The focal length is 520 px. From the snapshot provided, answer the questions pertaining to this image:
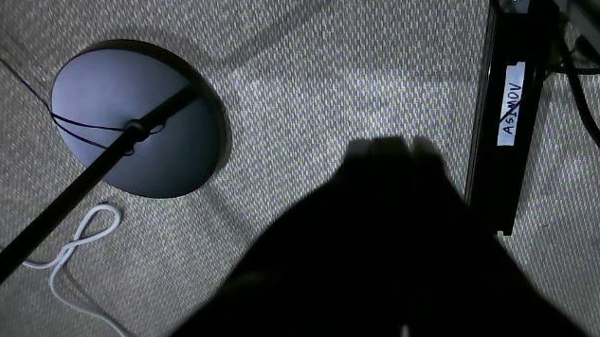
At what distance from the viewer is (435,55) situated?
1.036ft

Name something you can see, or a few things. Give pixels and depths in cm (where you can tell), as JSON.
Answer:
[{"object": "white handwritten label", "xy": [511, 103]}, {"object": "loose white cord", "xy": [80, 237]}, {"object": "pale woven carpet", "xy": [305, 0], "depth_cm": 32.4}]

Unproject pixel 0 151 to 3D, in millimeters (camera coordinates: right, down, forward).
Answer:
(-235, -11, 461)

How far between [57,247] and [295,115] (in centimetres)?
25.6

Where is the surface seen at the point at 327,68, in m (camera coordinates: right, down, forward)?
(0.019, -0.064, 0.342)

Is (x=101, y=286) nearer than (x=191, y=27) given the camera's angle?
No

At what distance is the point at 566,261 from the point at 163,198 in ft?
1.050

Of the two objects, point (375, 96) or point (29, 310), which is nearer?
point (375, 96)

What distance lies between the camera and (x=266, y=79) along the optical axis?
0.359 meters

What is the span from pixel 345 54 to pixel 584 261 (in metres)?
0.240

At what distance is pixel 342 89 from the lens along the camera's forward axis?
13.64 inches

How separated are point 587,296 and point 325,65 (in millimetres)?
276

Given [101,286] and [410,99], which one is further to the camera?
[101,286]

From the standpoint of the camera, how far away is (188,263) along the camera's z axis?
47.4 centimetres

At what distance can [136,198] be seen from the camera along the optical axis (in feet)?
1.454

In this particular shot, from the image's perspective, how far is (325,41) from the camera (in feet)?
1.090

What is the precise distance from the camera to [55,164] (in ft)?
1.483

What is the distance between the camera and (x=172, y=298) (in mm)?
504
